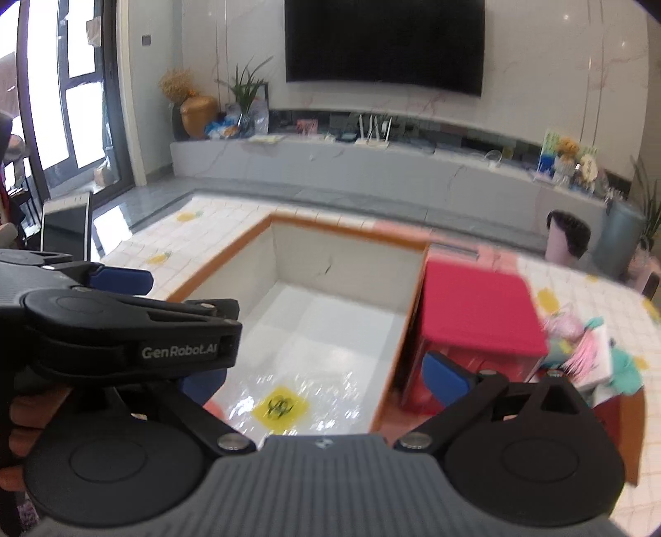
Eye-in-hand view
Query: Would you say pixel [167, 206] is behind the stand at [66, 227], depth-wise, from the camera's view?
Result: yes
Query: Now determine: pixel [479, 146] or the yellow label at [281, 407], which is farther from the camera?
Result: pixel [479, 146]
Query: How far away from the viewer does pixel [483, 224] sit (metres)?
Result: 1.52
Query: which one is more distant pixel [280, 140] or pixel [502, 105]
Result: pixel [280, 140]
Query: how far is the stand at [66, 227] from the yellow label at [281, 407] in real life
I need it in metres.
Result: 0.43
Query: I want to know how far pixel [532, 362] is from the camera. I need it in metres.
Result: 0.22
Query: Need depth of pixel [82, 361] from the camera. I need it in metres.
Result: 0.07
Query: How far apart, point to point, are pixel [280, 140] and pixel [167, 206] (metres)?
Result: 0.84
